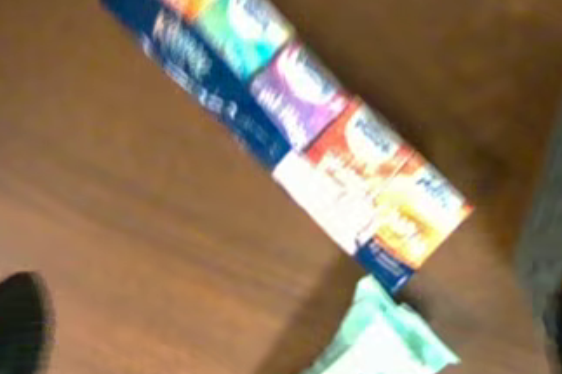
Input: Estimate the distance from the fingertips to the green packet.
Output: 30.4 cm
